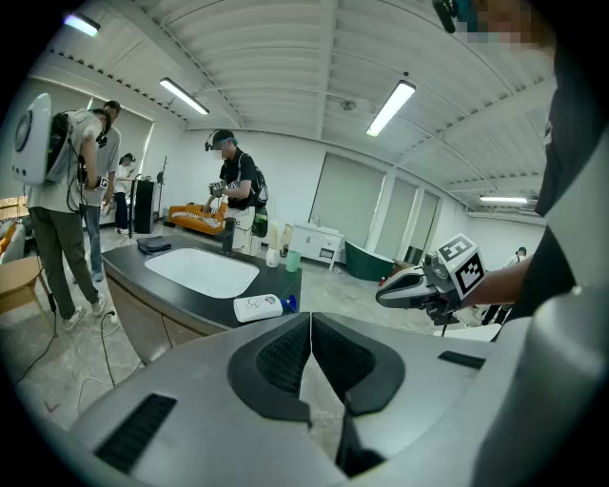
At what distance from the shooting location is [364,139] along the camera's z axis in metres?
2.617

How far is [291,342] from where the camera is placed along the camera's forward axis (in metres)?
0.080

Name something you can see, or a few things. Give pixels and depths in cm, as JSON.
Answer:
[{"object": "bottle", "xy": [259, 307], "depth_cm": 32.6}]

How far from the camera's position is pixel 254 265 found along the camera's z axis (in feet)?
2.098

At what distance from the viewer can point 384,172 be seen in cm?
317.1

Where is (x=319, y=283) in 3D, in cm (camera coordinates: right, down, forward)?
(20.8, 67.0, 230.3)

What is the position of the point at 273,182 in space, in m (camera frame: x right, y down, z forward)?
(-0.782, -1.452, 3.211)

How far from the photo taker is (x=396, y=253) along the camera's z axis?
3557 mm

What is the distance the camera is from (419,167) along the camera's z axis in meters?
2.783

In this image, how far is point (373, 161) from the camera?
3.071m

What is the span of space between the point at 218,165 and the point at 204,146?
81.9cm

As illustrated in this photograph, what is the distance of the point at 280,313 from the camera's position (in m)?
0.353

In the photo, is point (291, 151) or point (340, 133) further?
point (291, 151)

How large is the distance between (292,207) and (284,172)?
870mm

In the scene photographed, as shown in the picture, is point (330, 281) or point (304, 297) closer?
point (304, 297)

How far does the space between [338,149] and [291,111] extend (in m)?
1.366

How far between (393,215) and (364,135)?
2.047 m

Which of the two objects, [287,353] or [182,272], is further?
[182,272]
